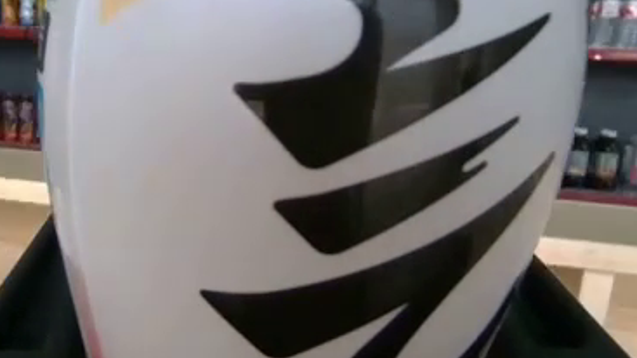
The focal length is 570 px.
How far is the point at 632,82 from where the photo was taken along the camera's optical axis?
174.7cm

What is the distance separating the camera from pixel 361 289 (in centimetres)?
6.6

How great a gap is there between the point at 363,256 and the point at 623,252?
0.370 metres

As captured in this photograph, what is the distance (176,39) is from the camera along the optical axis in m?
0.054

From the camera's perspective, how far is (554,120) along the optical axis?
6.9cm

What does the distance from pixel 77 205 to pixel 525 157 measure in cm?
5.1

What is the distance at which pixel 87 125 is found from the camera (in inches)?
2.28

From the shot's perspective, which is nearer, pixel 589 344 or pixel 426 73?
pixel 426 73

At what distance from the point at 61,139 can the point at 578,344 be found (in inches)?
2.98

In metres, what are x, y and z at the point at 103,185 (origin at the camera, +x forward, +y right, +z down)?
(0.060, -0.024, 0.001)

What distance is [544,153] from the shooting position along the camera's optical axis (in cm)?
7.0

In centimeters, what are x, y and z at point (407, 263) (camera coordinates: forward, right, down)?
(6.7, 1.0, 1.0)

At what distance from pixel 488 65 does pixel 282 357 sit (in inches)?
1.57

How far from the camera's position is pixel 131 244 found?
0.203 feet

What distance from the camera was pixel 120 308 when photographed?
6.6cm

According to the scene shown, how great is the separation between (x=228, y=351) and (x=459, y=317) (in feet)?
0.095

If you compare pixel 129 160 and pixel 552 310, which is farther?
pixel 552 310

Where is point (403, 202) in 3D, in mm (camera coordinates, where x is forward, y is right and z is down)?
(63, 9, 3)

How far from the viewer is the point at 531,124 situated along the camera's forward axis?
0.067 m
